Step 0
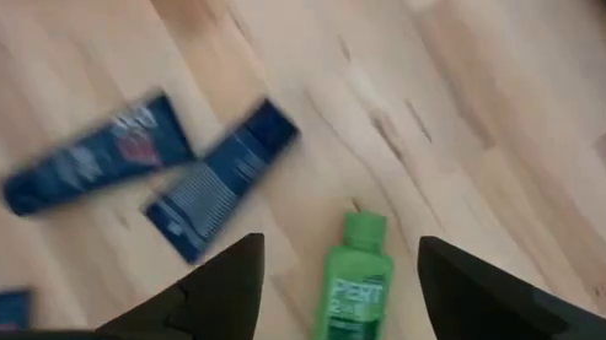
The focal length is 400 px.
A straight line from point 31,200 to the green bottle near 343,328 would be 185 mm long.
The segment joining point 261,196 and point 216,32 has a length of 105 mm.
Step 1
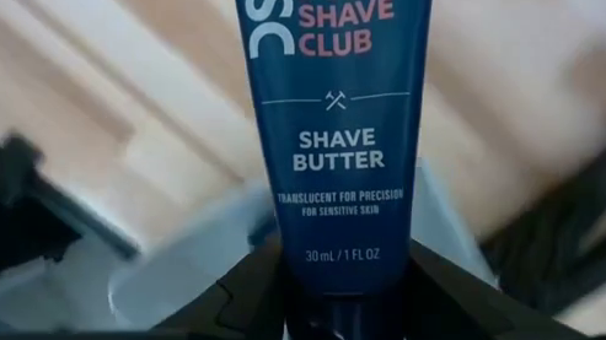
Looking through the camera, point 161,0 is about 248 mm away.
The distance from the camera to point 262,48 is 70 mm.
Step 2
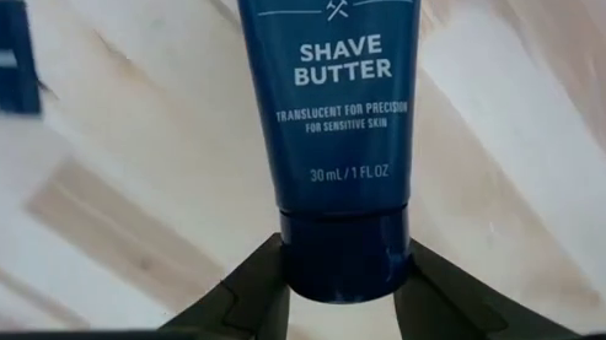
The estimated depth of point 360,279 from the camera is 82 mm.
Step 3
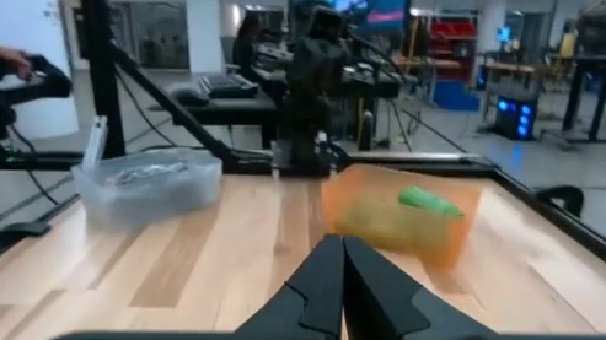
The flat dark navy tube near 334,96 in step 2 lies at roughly 74 mm from the camera.
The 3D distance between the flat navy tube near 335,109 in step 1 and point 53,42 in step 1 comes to 267 mm.
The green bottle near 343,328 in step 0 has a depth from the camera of 201 mm.
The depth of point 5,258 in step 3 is 460 mm.
